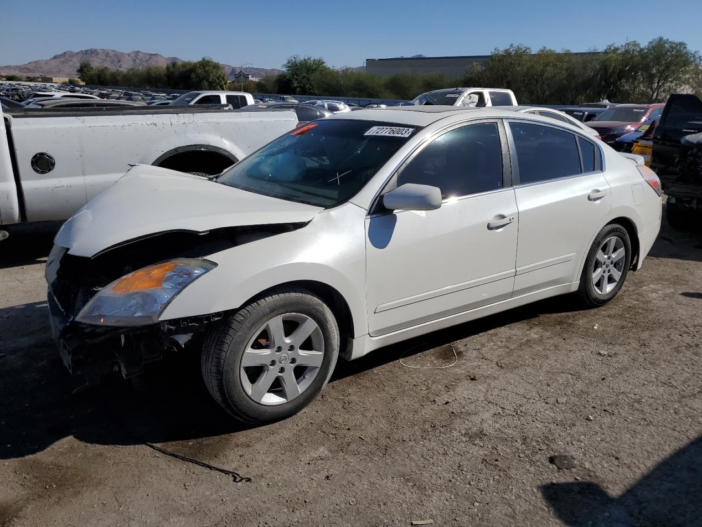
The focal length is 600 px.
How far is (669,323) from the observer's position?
190 inches

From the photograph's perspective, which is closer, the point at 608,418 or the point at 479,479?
the point at 479,479

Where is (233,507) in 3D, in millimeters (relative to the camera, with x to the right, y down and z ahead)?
(-517, 1077, 2637)

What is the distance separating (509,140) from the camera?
4216mm

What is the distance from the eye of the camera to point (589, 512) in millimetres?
2624

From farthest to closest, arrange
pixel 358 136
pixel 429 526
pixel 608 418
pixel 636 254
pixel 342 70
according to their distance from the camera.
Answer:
pixel 342 70, pixel 636 254, pixel 358 136, pixel 608 418, pixel 429 526

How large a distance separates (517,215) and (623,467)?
1760mm

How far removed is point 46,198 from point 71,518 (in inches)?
166

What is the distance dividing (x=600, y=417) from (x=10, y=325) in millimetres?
4232

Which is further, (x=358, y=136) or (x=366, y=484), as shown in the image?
(x=358, y=136)

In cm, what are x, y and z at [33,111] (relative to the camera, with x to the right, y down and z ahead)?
(-362, -173, 680)

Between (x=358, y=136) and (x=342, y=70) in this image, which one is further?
(x=342, y=70)

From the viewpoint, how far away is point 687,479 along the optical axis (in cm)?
286

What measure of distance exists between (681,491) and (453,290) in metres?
1.64

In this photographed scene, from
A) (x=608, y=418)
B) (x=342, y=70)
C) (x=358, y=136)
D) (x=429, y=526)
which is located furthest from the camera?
(x=342, y=70)

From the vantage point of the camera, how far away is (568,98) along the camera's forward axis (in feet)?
164

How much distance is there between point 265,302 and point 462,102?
13.9 m

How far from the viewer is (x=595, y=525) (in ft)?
8.36

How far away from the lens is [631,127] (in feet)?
53.6

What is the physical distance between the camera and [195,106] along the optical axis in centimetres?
735

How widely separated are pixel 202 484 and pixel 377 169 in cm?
200

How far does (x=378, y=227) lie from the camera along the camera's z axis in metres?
3.46

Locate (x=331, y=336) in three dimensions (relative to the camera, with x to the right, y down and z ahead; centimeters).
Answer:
(-11, 40, 333)
